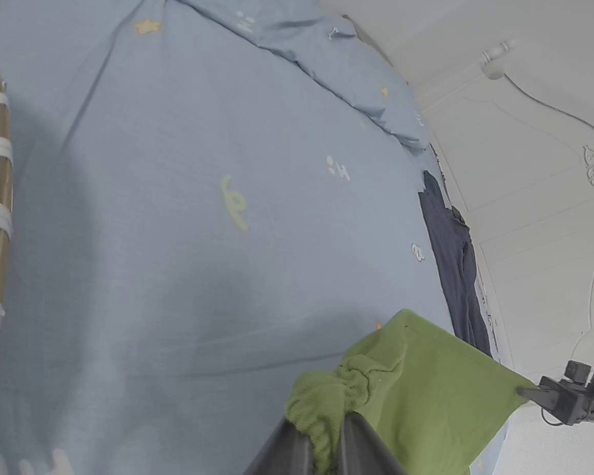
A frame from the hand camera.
How far away from the viewer does point (x=224, y=427) sit? No need to be exact. Don't use digits. one hundred forty-two millimetres
what is distance of point (x=520, y=358) to the camera
No need to be exact. Don't use digits. six hundred fifty-two millimetres
Which is at a greater distance from the camera, point (x=261, y=254) or point (x=201, y=304)? point (x=261, y=254)
Estimate how far from the lens point (x=461, y=64) is. No need to be exact. Don't use digits. one thousand forty-five millimetres
Find the distance between point (x=201, y=304) and point (x=261, y=254). No need to be exact. Don't use digits. seventy-one millimetres
